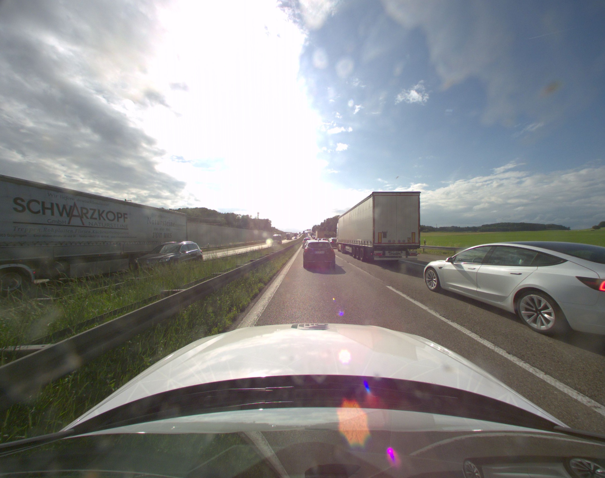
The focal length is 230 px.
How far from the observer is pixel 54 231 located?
9.08m

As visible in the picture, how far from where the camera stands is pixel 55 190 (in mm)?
9192

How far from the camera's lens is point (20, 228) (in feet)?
26.3

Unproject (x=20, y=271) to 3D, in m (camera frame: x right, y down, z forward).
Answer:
(-10.09, 1.17, 7.97)

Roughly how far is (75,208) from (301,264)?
10918 mm

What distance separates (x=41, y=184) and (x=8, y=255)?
9.19 feet

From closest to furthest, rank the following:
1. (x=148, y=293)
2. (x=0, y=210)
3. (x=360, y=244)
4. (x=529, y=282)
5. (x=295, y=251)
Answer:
1. (x=148, y=293)
2. (x=529, y=282)
3. (x=0, y=210)
4. (x=360, y=244)
5. (x=295, y=251)

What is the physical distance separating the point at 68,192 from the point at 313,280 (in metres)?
11.0

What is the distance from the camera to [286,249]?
22.5 meters

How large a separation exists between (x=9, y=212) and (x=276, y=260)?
10.1 m

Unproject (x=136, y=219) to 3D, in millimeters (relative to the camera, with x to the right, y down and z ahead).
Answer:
(-10230, -1095, 13606)

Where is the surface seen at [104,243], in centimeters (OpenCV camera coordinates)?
(-1012, 29, 1134)

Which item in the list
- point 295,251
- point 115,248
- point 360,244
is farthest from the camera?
point 295,251

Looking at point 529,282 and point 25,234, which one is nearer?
point 529,282

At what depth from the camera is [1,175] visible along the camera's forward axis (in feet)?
24.9

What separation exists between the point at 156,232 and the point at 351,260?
43.8ft

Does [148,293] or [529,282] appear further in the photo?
[529,282]

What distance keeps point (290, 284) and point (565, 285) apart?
243 inches

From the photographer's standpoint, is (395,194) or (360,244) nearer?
(395,194)

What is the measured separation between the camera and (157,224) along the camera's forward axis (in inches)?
602

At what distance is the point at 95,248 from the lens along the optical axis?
10791 millimetres

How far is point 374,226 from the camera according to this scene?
12.4 m

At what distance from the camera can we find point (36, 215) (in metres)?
8.47
